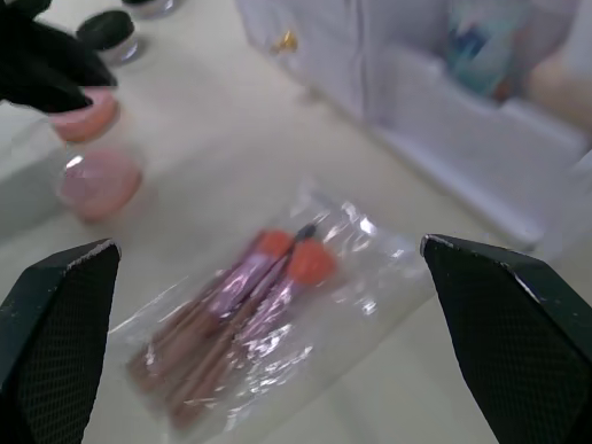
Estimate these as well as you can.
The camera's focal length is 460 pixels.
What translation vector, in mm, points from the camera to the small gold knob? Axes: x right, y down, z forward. (38, -107, 284)
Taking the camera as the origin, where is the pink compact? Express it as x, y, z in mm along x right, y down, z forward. (-82, -21, 290)
